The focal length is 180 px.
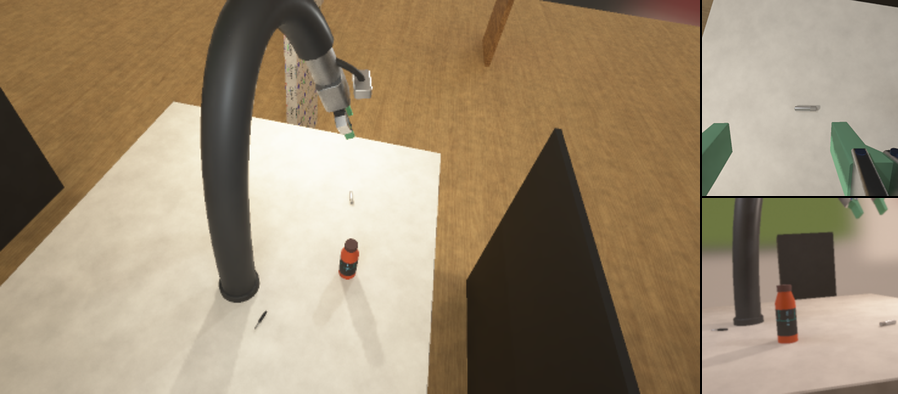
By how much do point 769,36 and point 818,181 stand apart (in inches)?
12.79

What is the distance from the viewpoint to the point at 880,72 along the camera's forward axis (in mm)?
368

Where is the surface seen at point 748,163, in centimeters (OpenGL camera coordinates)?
(-11.0, -13.9, -38.5)

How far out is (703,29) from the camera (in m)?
1.223

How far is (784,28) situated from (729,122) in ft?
0.795

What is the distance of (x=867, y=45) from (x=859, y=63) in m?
0.043

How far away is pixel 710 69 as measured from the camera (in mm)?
417

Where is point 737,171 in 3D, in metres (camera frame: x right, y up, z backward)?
(-0.134, -0.158, -0.386)

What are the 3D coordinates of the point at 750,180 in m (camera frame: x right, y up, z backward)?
(-0.105, -0.173, -0.381)

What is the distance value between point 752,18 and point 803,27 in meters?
0.123

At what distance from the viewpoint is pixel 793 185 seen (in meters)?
0.369

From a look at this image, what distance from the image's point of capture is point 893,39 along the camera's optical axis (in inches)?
14.59

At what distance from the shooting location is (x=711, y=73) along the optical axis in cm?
41.6

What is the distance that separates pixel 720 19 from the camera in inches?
16.79

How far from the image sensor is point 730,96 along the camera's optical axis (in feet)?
1.328

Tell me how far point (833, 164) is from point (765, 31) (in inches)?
12.55

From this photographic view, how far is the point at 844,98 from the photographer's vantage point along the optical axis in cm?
37.2

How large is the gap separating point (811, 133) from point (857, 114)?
102mm
